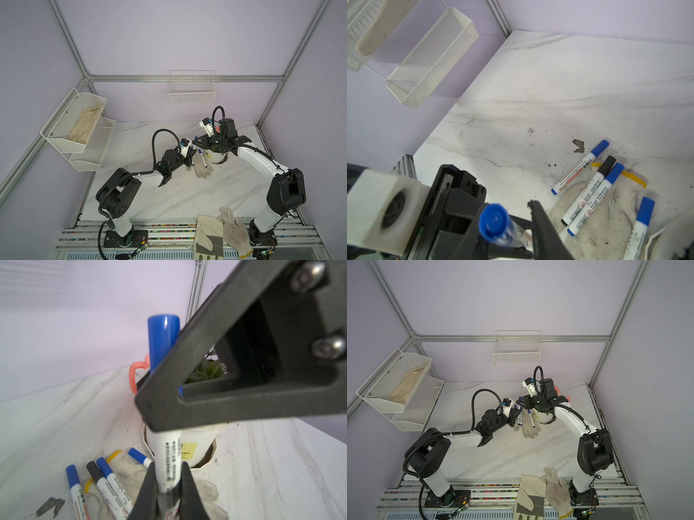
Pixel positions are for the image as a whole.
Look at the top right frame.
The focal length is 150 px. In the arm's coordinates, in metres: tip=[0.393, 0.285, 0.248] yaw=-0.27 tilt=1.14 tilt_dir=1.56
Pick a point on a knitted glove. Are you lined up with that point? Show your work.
Knitted glove: pixel (605, 227)
Spot straight below the gripper: (568, 223)
Offset right in the picture ≈ 0.054 m
Offset up in the picture ≈ -0.006 m
Picture right, in the arm's axes = (cos(yaw), sin(yaw)) = (cos(-0.27), sin(-0.27)) = (0.964, -0.267)
Picture up, in the arm's axes = (-sin(yaw), cos(yaw)) = (0.267, 0.964)
Move = offset right × picture right + offset up × picture up = 0.054 × (0.964, -0.267) + (-0.006) × (0.267, 0.964) = (0.050, -0.020) m
New position = tip + move = (0.393, 0.285) + (0.050, -0.020) = (0.443, 0.265) m
Length of the move = √(0.050² + (-0.020)²) = 0.054 m
Lined up (within 0.02 m)? 0.054 ≥ 0.02, so no
